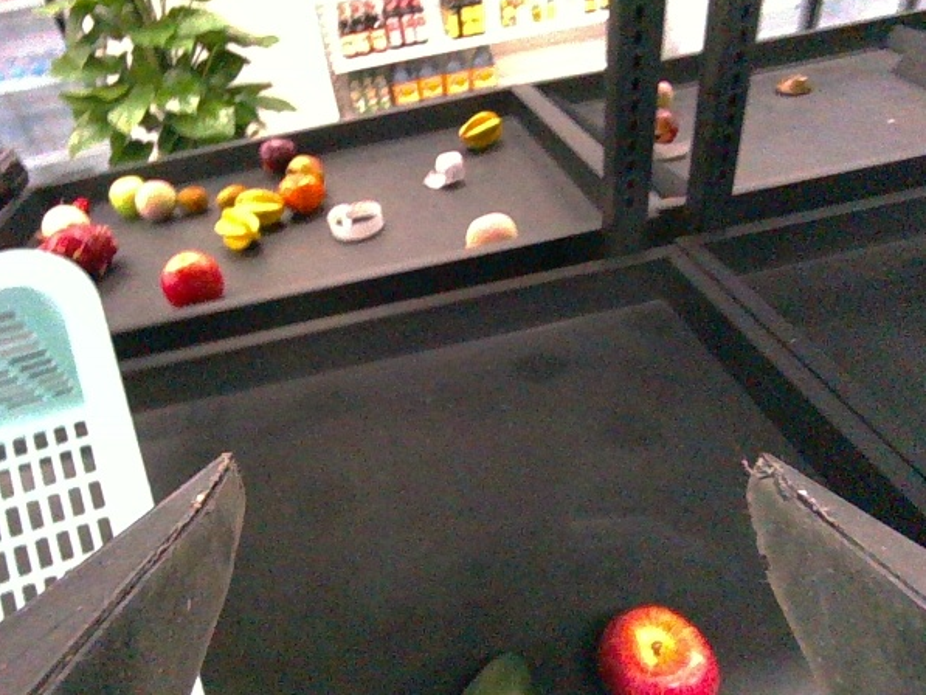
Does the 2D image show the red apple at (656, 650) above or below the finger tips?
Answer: below
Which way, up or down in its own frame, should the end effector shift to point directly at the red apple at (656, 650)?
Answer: down
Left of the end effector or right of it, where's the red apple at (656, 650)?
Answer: right
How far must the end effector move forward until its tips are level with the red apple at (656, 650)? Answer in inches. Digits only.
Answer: 7.1
